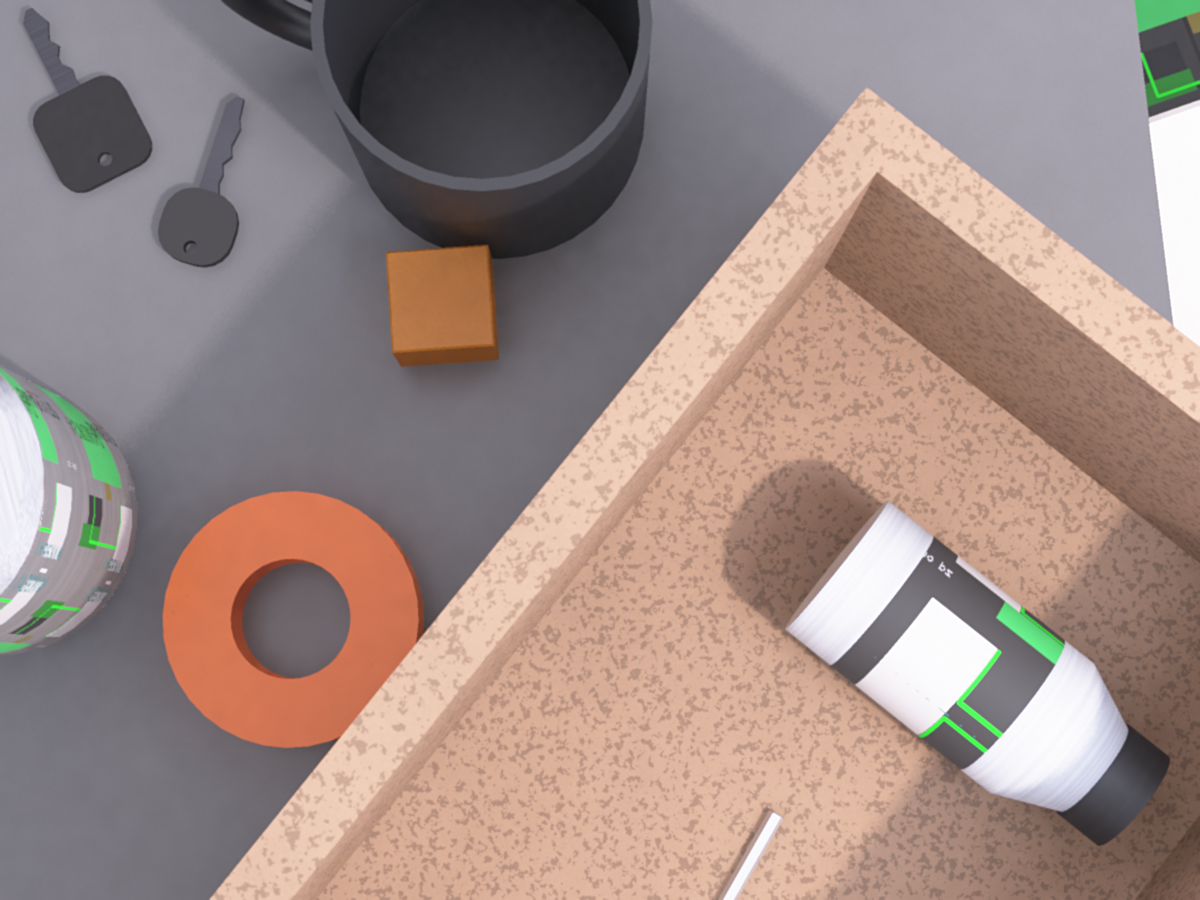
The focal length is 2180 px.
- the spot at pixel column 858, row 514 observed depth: 0.600 metres
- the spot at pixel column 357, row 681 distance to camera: 0.580 metres
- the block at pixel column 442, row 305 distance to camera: 0.582 metres
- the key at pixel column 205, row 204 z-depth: 0.608 metres
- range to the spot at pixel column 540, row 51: 0.613 metres
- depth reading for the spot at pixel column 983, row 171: 0.613 metres
